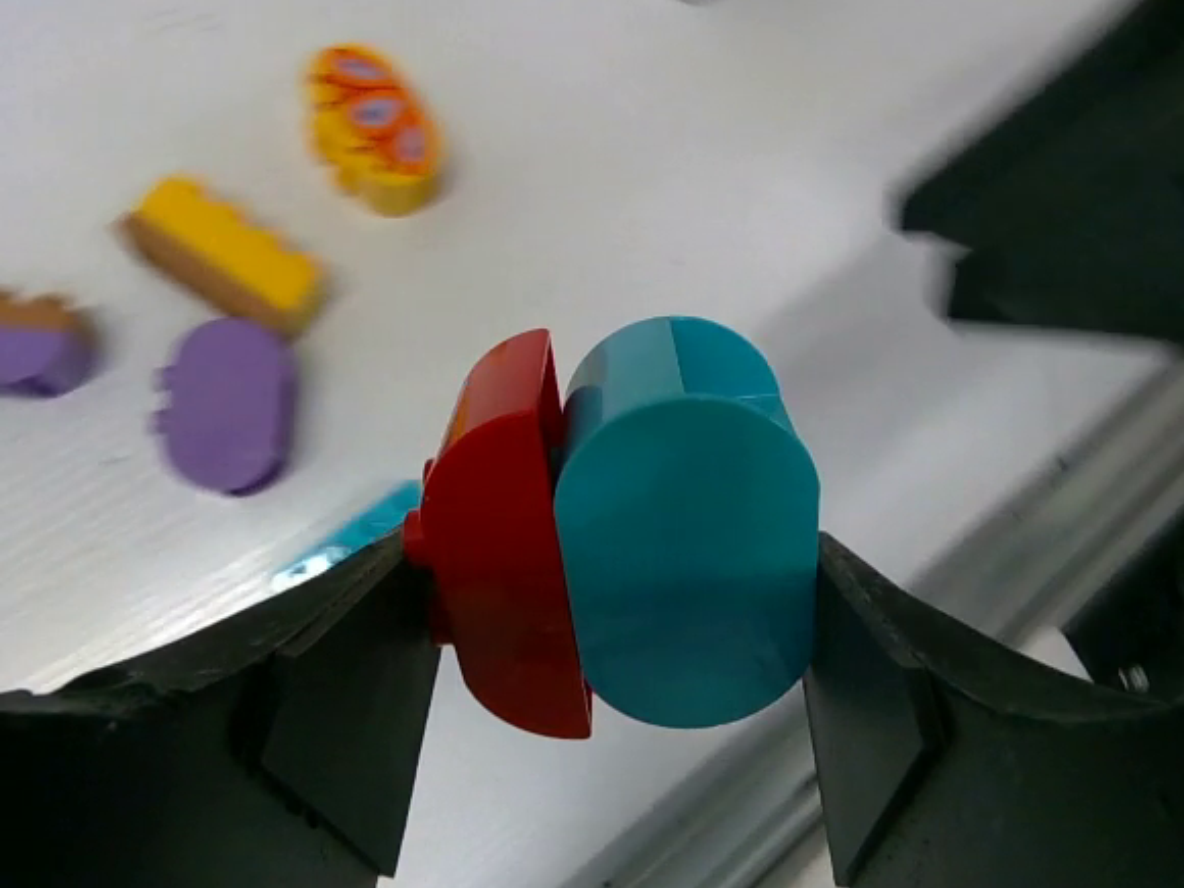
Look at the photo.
Operator: i need the depth for the purple brick at (225, 425)
Answer in a sentence.
Robot: The purple brick at (225, 425) appears at a camera distance of 28.3 centimetres.
